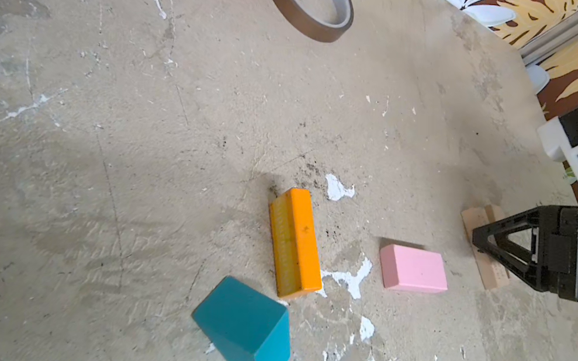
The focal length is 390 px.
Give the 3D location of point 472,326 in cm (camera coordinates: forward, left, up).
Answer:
(34.0, -16.6, -12.3)

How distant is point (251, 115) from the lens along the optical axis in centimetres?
28.1

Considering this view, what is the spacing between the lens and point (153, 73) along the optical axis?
0.816 ft

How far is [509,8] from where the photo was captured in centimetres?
66.8

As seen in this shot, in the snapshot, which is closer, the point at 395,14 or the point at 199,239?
the point at 199,239

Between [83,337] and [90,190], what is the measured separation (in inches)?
2.57

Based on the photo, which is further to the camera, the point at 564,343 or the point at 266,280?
the point at 564,343

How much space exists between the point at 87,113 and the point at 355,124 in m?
0.210

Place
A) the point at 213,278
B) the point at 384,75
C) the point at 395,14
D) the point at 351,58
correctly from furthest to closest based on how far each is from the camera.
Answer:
the point at 395,14 → the point at 384,75 → the point at 351,58 → the point at 213,278

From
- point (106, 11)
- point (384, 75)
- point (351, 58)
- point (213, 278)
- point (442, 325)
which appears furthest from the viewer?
point (384, 75)

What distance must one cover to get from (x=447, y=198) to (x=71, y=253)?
332 mm

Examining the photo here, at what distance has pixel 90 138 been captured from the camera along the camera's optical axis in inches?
8.40

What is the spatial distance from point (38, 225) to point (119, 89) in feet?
0.272

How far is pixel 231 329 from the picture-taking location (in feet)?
0.661

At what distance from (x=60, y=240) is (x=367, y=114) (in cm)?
26.1

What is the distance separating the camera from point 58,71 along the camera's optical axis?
217 mm

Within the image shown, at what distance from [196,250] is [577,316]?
1.639 feet

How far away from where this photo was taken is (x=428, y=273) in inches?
12.09

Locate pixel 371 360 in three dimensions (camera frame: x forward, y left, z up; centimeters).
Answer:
(26.4, -5.7, -11.5)

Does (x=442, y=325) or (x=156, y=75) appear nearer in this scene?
(x=156, y=75)

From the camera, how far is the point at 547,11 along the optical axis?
0.685 meters

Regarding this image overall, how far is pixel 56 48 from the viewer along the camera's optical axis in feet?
0.724

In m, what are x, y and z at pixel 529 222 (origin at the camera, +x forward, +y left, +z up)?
(0.314, -0.202, -0.033)
